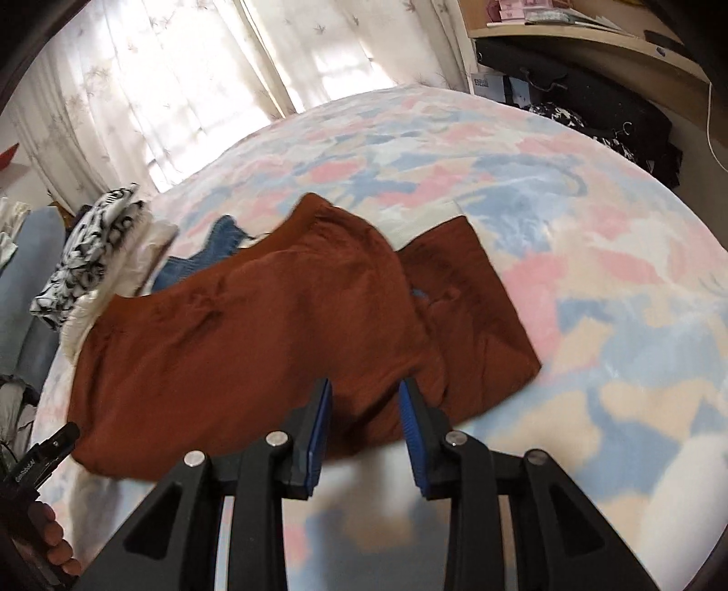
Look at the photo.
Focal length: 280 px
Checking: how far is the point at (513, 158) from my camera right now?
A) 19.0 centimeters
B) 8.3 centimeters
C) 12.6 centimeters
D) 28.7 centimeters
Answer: D
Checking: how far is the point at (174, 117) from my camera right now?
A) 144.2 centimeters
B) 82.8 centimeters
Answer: B
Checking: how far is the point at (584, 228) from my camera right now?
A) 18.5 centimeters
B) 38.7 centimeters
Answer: A
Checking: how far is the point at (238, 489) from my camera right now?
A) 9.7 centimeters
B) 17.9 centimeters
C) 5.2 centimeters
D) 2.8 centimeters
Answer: C
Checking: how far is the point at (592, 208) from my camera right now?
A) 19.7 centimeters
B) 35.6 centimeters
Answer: A
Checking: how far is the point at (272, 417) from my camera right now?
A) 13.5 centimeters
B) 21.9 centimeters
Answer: A
